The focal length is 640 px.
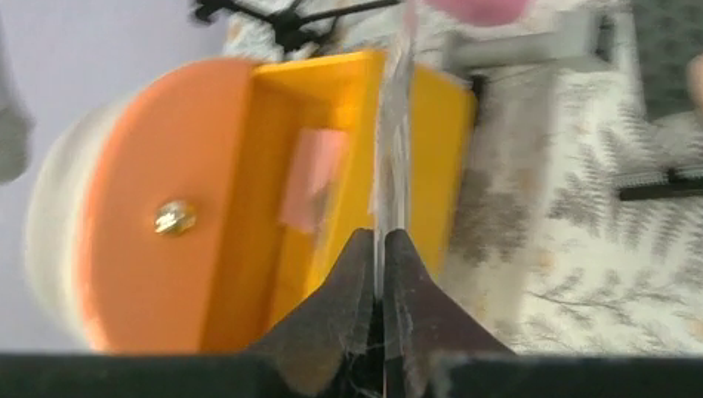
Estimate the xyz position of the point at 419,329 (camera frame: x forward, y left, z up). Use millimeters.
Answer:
(87, -9, -17)

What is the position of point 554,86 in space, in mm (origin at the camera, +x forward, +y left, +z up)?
(436, -142, 79)

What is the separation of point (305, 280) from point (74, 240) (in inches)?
5.85

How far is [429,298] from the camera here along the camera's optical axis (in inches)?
3.87

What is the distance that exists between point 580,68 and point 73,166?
337mm

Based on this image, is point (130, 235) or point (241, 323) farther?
point (241, 323)

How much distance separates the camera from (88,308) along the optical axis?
359 mm

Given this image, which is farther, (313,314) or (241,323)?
(241,323)

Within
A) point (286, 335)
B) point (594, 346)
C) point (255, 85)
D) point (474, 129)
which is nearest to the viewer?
point (286, 335)

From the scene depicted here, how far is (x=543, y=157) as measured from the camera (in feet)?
1.421

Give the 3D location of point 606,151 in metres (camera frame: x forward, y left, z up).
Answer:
(0.396, -0.162, 0.030)

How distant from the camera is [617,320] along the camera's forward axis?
370 millimetres

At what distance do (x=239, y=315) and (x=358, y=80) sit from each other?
0.173 metres

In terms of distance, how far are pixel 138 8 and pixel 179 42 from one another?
2.81 inches

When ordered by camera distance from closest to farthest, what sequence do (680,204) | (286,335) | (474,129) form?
(286,335) → (680,204) → (474,129)

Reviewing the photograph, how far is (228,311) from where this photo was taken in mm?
417

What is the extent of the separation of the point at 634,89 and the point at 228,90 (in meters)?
0.254

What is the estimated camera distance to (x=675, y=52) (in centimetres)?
36.2

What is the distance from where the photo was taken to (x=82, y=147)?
421 millimetres

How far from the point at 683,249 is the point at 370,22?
38.4cm

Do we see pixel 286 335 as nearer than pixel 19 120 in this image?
Yes

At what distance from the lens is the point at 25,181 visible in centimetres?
81.3

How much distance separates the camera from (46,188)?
0.455 metres
